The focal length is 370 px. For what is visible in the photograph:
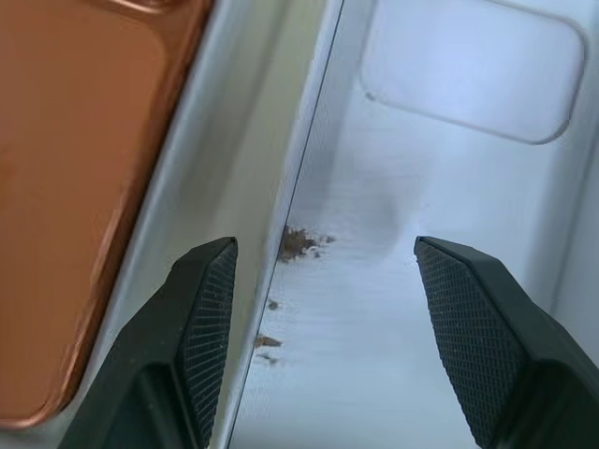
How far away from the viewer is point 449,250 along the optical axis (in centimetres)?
8.4

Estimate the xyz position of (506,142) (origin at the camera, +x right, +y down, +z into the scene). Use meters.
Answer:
(0.070, -0.027, 0.120)

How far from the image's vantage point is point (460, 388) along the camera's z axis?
0.077 metres

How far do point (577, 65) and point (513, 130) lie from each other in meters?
0.032

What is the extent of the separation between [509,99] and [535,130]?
0.013 meters

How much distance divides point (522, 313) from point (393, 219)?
0.188 ft

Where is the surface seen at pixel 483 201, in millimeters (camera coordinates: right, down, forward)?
(61, -7, 119)

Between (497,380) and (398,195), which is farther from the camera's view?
(398,195)

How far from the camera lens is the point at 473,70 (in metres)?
0.120

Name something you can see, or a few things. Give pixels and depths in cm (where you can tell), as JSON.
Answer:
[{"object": "phone", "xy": [84, 177]}, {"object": "white box", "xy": [216, 159]}, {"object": "lid", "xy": [393, 224], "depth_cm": 11.7}]

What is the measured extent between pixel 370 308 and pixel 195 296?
0.214 feet

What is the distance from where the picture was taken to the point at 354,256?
0.117 meters

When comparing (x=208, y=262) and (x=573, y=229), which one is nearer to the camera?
(x=208, y=262)

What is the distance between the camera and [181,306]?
6.6cm

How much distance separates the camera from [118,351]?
0.059 m

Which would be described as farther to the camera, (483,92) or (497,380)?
(483,92)

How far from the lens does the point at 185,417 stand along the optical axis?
2.46 inches

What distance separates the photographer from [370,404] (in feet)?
0.377
